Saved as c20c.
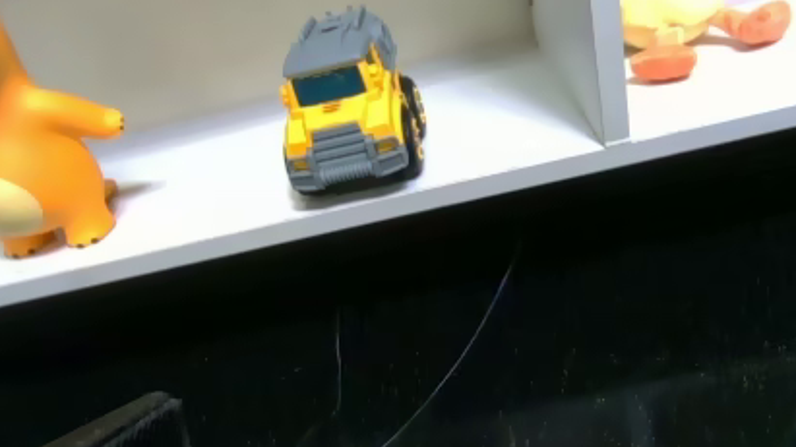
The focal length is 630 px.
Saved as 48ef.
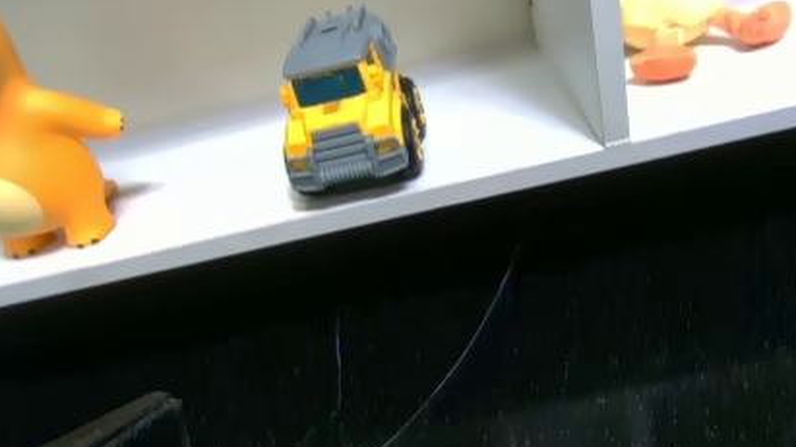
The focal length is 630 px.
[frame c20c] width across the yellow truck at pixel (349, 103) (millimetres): 69
